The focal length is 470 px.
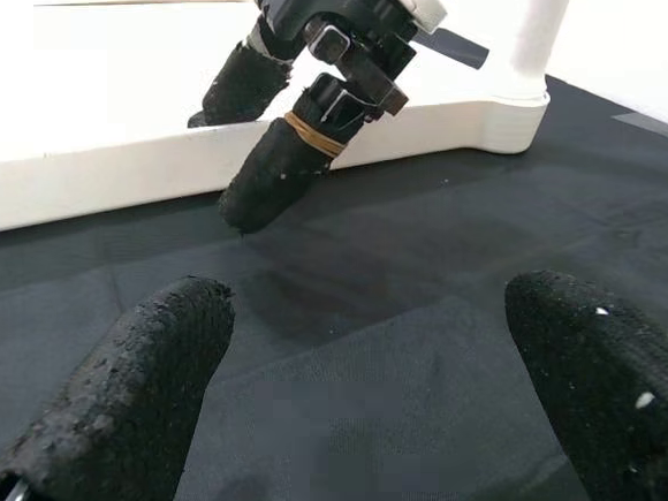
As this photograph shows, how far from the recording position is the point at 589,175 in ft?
1.199

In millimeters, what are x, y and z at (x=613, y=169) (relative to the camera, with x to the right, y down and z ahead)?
(225, -65, 376)

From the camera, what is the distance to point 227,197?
221mm

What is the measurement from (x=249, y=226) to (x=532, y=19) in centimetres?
26.6

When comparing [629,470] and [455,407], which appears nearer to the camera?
[629,470]

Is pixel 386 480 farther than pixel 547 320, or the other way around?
pixel 386 480

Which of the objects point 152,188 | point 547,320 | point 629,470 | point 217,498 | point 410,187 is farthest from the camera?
point 410,187

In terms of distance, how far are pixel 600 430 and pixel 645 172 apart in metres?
0.383

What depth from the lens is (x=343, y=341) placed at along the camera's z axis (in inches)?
8.37

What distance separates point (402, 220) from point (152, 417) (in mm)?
236

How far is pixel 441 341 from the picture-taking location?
21.9 cm

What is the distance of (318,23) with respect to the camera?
0.566ft

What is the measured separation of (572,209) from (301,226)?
7.63 inches

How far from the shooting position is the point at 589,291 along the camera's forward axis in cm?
8.1

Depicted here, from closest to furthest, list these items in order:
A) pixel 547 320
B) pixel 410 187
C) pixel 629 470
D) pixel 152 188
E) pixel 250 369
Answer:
pixel 629 470, pixel 547 320, pixel 250 369, pixel 152 188, pixel 410 187

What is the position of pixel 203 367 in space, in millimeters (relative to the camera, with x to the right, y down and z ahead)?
(-24, 22, 87)

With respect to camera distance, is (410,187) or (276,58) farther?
(410,187)

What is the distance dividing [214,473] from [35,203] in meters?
0.164

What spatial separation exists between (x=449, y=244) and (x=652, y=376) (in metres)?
0.216

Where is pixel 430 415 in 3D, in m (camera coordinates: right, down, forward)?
(0.039, 0.066, 0.189)

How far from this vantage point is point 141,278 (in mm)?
226

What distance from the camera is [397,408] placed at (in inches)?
7.46

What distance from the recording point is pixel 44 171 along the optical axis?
0.736 ft
